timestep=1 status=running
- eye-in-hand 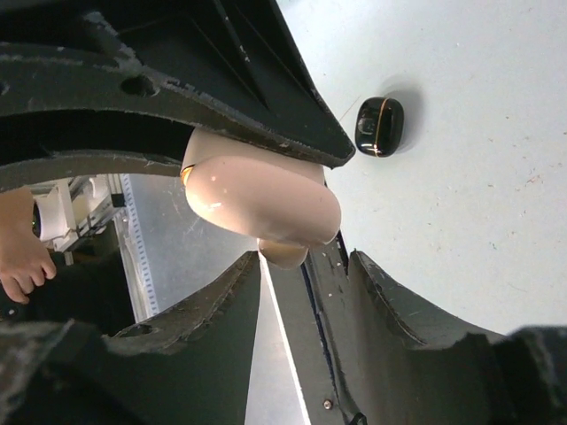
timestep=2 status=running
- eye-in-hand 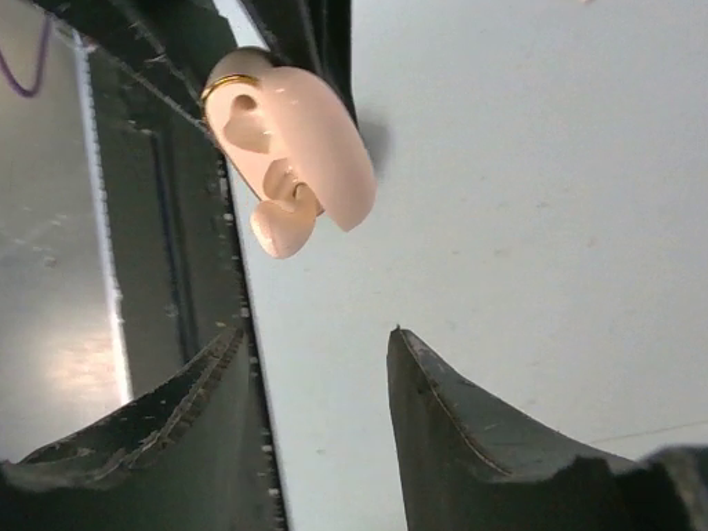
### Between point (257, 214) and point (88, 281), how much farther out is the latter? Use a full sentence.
Point (88, 281) sits deeper in the scene than point (257, 214), by 32.9 centimetres.

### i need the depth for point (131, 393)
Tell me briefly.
The range from the camera to point (131, 393) is 47.9 centimetres.

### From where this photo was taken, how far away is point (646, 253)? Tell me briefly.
The distance from the camera to point (646, 253) is 36.8 centimetres.

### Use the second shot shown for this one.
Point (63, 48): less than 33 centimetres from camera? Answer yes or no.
No.

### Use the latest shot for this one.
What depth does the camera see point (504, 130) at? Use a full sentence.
As far as I can tell, point (504, 130) is 39.9 centimetres from the camera.

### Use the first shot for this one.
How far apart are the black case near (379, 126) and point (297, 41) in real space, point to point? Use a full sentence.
Going straight from the black case near (379, 126) to point (297, 41) covers 16.2 centimetres.

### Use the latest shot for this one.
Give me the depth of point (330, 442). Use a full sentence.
The distance between the camera and point (330, 442) comes out to 42.6 centimetres.

